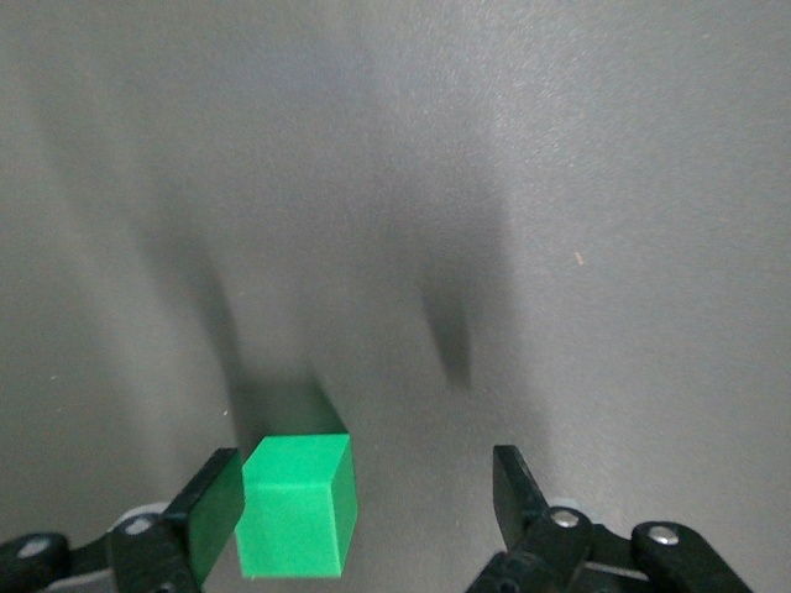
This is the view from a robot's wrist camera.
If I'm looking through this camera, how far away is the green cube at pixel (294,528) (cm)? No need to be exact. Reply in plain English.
That's 15 cm.

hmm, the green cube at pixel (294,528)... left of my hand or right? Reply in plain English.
Left.

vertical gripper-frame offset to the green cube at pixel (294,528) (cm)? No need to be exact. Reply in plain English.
Jog 1 cm down.

